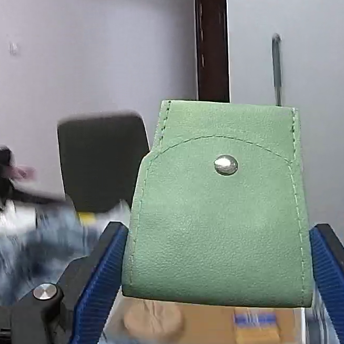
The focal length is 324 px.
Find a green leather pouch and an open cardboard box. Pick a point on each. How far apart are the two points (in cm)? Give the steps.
Green leather pouch: at (217, 213), depth ≈ 12.0 cm
Open cardboard box: at (212, 324), depth ≈ 38.9 cm
Difference in the image plane ≈ 21.8 cm
Depth difference = 38.9 − 12.0 = 26.9 cm
Total distance = √(difference in the image plane² + depth difference²) = √(21.8² + 26.9²) = 34.6 cm
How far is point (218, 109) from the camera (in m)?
0.154
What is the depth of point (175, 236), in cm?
11.4
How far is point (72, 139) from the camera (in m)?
1.148
